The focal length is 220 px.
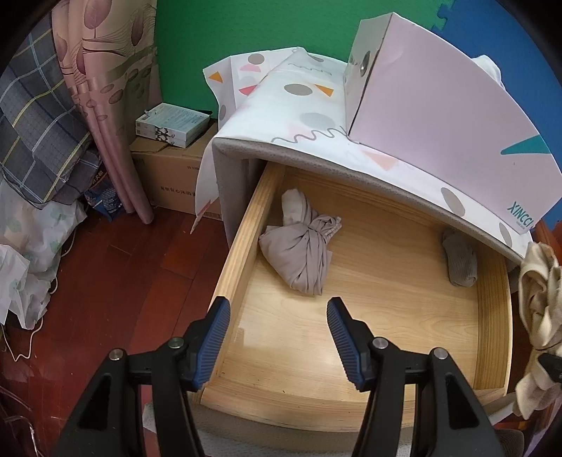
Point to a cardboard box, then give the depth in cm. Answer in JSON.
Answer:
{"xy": [169, 176], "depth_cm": 49.2}

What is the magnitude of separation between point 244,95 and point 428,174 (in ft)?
1.028

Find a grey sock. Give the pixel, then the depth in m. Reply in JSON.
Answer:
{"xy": [460, 260], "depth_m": 0.251}

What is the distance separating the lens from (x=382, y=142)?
0.485 feet

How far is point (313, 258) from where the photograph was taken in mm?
211

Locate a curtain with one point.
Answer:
(105, 88)

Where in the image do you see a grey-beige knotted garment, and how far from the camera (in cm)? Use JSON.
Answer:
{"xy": [299, 253], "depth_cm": 20.9}

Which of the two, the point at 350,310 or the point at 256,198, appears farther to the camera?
the point at 350,310

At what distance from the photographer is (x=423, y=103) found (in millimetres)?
105

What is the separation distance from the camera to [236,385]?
0.531ft

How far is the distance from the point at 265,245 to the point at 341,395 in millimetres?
181

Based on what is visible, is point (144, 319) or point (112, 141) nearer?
point (112, 141)

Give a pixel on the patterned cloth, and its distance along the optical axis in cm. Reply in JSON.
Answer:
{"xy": [302, 105], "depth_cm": 17.5}

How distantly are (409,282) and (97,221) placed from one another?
0.913 meters

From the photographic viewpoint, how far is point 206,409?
108 millimetres

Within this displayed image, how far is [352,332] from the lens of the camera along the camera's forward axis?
0.082 m

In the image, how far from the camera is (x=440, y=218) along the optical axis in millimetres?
143

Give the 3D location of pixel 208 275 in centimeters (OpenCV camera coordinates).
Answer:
(-18.7, 9.1, 55.1)

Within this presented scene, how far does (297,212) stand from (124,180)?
442mm

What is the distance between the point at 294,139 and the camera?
145 mm

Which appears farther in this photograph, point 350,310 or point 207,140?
point 207,140

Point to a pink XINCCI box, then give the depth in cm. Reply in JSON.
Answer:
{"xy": [439, 116], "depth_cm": 10.7}

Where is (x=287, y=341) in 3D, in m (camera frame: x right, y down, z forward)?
(0.010, 0.103, 0.206)
